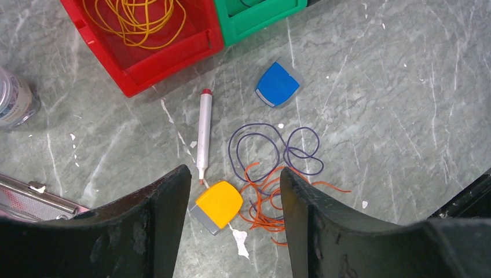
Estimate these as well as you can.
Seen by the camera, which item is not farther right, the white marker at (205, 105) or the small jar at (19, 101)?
the small jar
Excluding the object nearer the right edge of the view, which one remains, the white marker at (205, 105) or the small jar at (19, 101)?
the small jar
